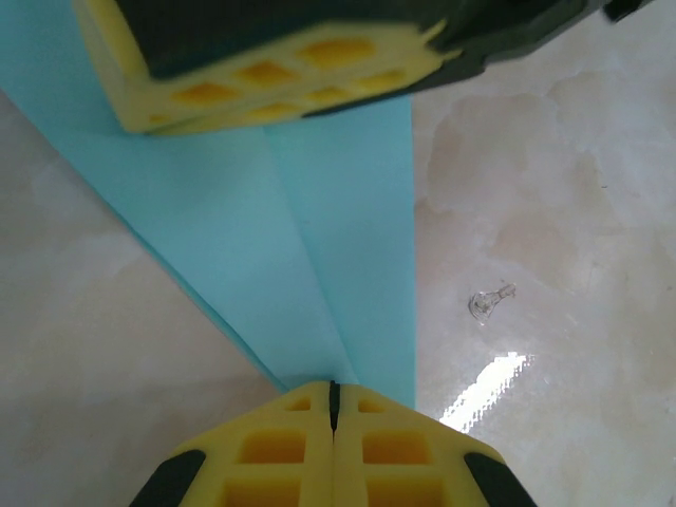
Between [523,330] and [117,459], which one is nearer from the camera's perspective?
[117,459]

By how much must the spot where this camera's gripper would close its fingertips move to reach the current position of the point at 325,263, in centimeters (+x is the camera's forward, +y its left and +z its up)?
(0.5, 0.2, 3.3)

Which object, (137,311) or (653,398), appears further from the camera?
(653,398)

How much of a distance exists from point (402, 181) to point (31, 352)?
9.2 cm

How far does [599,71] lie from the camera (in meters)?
0.123

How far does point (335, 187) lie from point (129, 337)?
5.8 centimetres

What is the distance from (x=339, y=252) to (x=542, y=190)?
6.0 centimetres

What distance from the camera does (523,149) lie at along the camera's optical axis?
114 millimetres

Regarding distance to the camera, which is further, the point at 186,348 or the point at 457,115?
the point at 457,115

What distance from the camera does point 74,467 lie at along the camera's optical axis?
8.4cm

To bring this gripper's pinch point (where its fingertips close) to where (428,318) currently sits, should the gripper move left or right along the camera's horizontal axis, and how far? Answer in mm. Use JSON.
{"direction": "right", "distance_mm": 23}

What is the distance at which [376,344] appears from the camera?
9.9 centimetres

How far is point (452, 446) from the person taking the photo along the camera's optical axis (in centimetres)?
6.6

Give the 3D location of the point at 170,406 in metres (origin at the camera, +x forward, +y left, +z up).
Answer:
(0.089, 0.035, -0.032)

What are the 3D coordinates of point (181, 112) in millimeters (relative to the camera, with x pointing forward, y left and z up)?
(69, 25, 24)

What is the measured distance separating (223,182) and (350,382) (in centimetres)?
5.5

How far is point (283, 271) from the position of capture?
97 mm

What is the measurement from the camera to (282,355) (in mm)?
95

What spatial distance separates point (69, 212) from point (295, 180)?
0.051 meters

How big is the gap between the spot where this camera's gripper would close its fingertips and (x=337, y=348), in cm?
1.3

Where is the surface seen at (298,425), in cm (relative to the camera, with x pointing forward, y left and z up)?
(7.2, 0.6, -2.9)

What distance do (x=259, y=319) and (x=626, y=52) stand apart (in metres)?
0.135

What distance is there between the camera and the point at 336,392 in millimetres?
86

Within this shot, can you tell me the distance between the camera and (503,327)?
0.347 ft

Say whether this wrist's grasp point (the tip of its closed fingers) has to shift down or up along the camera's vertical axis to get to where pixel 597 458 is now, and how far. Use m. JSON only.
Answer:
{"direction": "down", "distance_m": 0.018}
